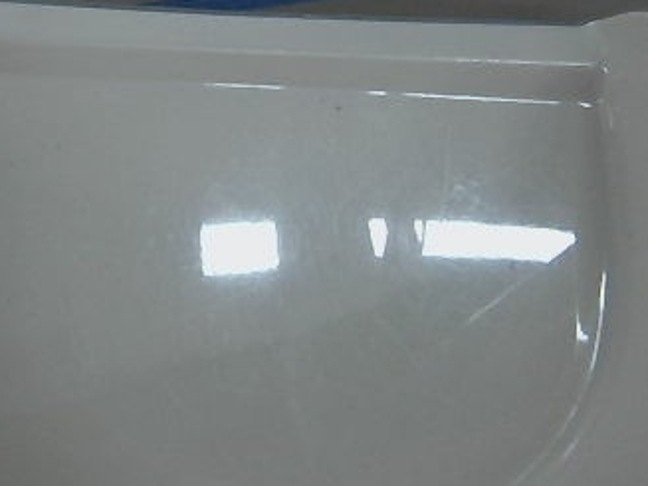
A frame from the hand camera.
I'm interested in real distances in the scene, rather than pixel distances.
From pixel [218, 437] to pixel [133, 459] it is 2.1 cm.
Out of pixel [171, 485] and pixel [452, 112], the one further from the camera is pixel [452, 112].
The 3D distance between pixel [66, 413] and pixel [294, 278] comes to 6.6 cm.
The depth at pixel [66, 413] is 22.1 cm.
